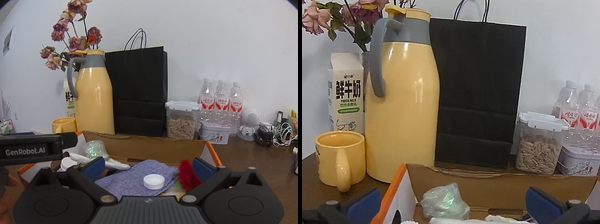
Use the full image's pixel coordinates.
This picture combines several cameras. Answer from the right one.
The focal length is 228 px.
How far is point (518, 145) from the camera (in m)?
0.510
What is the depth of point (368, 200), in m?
0.120
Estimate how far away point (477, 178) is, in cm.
33.1
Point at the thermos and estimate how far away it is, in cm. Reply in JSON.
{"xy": [402, 112], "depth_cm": 37.0}
